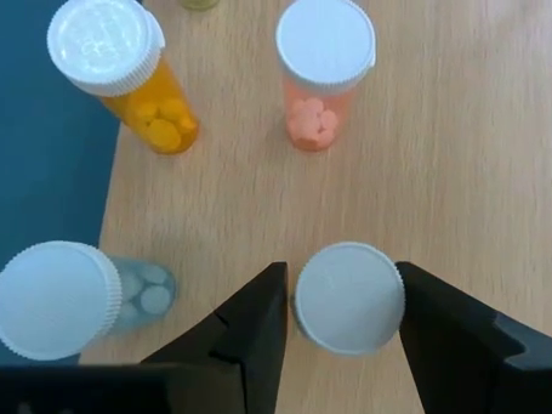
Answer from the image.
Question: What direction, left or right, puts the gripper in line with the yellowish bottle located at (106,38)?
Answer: That's left.

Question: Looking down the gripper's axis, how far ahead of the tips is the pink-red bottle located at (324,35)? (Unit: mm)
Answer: Roughly 24mm ahead of the tips.

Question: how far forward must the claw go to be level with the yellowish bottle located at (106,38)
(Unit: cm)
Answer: I'd say 1.3cm.

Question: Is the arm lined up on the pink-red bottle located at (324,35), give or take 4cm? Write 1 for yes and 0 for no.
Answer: 0

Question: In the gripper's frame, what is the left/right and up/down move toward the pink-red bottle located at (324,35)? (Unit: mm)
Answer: It's 6mm left and 66mm up in the gripper's frame.

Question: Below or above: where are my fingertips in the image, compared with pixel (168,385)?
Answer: In the image, the fingertips are above pixel (168,385).

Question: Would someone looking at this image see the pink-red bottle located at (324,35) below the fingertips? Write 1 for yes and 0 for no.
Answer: 0.

